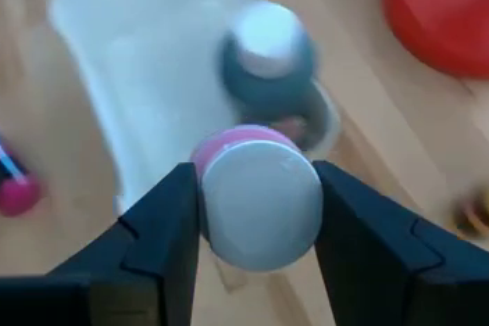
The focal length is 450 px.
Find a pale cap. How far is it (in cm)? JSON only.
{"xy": [257, 197], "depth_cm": 9.1}
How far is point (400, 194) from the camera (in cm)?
32.2
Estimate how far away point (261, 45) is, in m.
0.195
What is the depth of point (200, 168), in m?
0.098
